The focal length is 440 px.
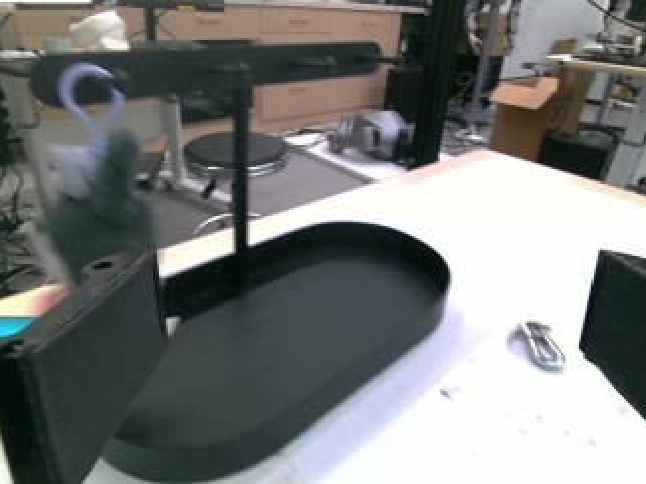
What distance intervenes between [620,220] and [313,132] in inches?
105.44

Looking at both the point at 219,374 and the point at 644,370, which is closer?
the point at 644,370

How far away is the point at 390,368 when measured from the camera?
302mm

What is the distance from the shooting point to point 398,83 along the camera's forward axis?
322.5 cm

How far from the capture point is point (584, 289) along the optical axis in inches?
15.80

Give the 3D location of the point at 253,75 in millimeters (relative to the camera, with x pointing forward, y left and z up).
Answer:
(279, 45, 107)

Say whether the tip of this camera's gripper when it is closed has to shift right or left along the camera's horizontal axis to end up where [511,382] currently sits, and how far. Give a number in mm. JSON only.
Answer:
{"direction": "right", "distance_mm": 117}

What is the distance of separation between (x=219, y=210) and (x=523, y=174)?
1.469 m

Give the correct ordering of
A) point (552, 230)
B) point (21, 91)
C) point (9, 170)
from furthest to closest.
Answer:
point (9, 170)
point (21, 91)
point (552, 230)

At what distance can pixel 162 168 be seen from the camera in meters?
2.238

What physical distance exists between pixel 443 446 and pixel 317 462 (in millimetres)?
73

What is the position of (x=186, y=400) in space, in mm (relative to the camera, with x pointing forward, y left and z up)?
(268, 83, -97)

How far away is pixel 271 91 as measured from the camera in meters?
2.919

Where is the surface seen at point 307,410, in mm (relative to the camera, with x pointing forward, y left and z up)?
(246, 8, -95)

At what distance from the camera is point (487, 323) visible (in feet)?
1.150

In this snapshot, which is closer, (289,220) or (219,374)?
(219,374)

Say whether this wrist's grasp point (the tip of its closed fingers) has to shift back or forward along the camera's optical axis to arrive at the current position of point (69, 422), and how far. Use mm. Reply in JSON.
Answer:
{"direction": "back", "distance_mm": 53}

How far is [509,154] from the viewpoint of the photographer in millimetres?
2372

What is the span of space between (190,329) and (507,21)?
393.6 cm

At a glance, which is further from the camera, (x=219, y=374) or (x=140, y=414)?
(x=219, y=374)

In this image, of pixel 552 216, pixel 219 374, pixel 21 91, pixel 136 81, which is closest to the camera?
pixel 136 81

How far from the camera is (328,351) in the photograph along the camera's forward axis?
31.3 centimetres

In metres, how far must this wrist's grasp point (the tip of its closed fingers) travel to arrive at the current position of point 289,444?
0.174

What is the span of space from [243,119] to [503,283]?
27.4 cm

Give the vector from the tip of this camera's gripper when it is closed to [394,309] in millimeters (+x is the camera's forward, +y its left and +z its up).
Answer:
(249, -47, -50)

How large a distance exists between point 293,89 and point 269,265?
2856 millimetres

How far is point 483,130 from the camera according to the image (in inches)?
131.90
